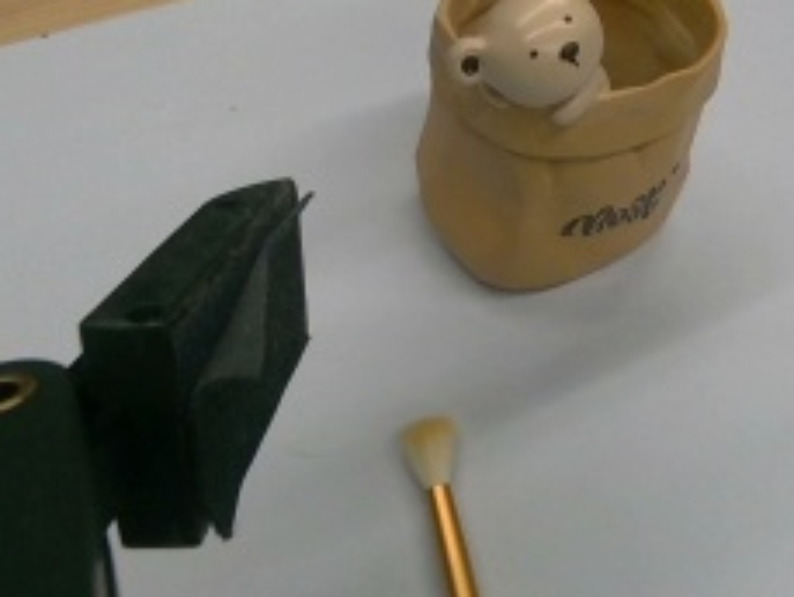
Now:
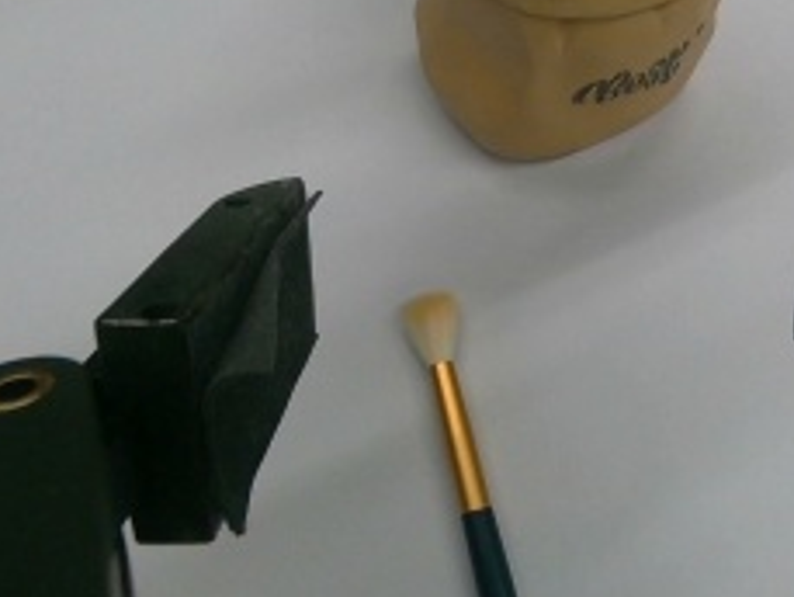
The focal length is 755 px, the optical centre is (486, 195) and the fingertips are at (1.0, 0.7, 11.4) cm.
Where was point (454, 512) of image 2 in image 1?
out of view
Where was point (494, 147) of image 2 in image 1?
[488, 278]
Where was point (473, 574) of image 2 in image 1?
out of view
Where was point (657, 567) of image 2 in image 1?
out of view
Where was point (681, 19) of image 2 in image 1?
[657, 159]
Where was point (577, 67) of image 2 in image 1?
[564, 203]
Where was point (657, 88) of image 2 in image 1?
[638, 223]
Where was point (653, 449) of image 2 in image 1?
[649, 572]
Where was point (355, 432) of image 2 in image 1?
[352, 557]
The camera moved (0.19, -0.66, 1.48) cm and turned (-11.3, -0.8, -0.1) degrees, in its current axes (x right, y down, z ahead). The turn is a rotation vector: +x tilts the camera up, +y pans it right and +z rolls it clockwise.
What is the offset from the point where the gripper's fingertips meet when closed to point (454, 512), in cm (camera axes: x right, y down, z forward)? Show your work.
Same point in image 1: out of view, so can't triangulate
Estimated depth ≈ 17.4 cm
Right of the camera = (x - centre x) * depth / focal length = (454 - 486) * 17.4 / 755 = -0.7 cm
Down from the camera = (y - centre y) * depth / focal length = (512 - 195) * 17.4 / 755 = 7.3 cm
From the fingertips = (right, down, depth) - fingertips = (-0.7, 7.3, 17.4) - (1.0, 0.7, 11.4) = (-1.7, 6.6, 6.0) cm
Would closing now pinch that exact spot? no
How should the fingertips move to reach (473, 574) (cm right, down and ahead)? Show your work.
Same point in image 1: out of view, so can't triangulate
Estimated depth ≈ 16.8 cm
Right of the camera = (x - centre x) * depth / focal length = (473 - 486) * 16.8 / 755 = -0.3 cm
Down from the camera = (y - centre y) * depth / focal length = (574 - 195) * 16.8 / 755 = 8.4 cm
From the fingertips = (right, down, depth) - fingertips = (-0.3, 8.4, 16.8) - (1.0, 0.7, 11.4) = (-1.3, 7.7, 5.4) cm
Would closing now pinch that exact spot? no
